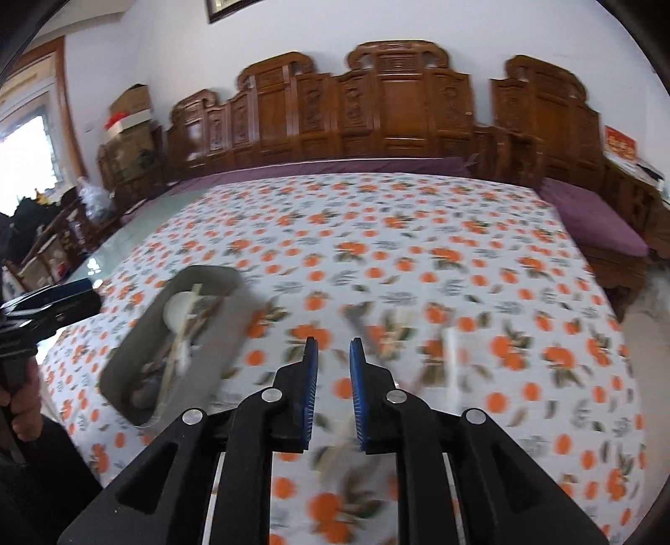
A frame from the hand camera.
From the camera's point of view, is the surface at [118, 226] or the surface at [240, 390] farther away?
surface at [118, 226]
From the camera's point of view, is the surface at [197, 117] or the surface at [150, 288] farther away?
surface at [197, 117]
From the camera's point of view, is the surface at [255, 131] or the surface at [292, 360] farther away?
surface at [255, 131]
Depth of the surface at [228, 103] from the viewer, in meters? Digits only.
1.25
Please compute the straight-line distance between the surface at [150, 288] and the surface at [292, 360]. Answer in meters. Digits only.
0.33
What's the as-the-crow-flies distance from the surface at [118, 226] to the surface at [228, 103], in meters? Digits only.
1.15
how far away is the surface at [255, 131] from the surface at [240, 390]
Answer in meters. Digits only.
1.52
